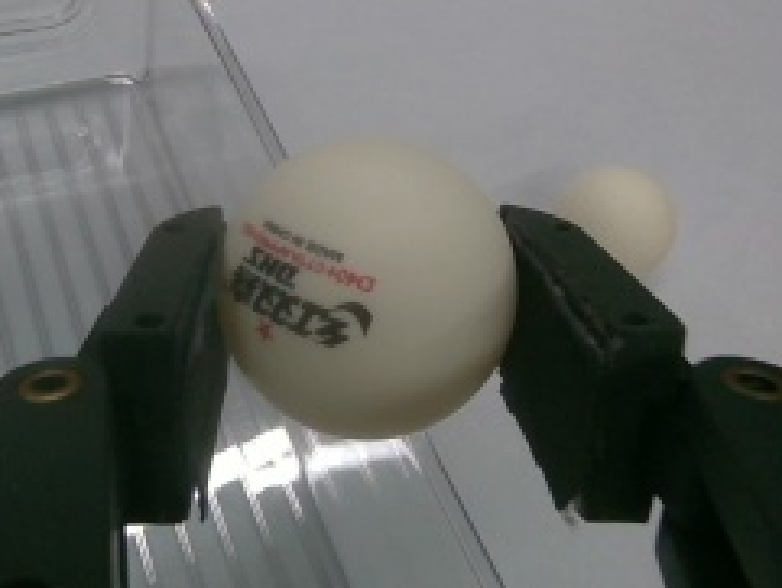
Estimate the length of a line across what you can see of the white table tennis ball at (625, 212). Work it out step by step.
Real span ~ 3.6 cm
Edges: (579, 176), (669, 246)
Apparent span = sqrt((669 - 579)**2 + (246 - 176)**2) = 114 px
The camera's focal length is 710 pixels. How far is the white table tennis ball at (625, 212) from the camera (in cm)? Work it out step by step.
Distance = focal length * real span / apparent span = 710 * 3.6 / 114 = 22.4 cm
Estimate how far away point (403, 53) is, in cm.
30.1
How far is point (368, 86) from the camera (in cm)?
28.6
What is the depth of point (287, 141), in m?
0.26
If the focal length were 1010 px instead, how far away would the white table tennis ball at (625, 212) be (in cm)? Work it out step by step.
Distance = focal length * real span / apparent span = 1010 * 3.6 / 114 = 31.9 cm
